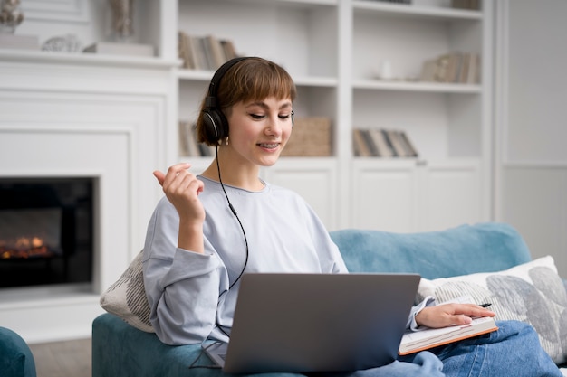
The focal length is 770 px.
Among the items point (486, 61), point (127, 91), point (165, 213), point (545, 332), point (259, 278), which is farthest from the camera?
point (486, 61)

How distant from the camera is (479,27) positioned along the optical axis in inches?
204

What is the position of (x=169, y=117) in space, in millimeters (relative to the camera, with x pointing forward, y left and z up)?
(4098, 602, 379)

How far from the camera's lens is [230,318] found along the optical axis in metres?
1.71

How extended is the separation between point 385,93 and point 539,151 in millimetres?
1081

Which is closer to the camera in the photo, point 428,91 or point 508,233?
point 508,233

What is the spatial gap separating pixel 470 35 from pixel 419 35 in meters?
0.34

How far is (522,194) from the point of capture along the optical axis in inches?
202

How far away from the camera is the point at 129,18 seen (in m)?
4.07

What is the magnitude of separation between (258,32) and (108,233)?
166cm

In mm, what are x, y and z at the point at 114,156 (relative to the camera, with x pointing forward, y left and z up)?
(3982, 870, 163)

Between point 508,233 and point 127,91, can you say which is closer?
point 508,233

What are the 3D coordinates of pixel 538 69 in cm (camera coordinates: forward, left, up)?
(504, -166, 78)

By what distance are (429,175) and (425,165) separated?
0.08 meters

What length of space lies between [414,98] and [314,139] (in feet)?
3.44

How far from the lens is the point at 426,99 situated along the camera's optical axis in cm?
541

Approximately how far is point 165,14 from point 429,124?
2.16m

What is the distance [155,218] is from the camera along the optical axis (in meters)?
1.70

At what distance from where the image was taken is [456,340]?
67.7 inches

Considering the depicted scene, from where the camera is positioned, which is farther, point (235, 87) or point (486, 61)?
point (486, 61)

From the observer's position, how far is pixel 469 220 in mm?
5191

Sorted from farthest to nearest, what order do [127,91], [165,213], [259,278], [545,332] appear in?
[127,91]
[545,332]
[165,213]
[259,278]

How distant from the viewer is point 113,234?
400cm
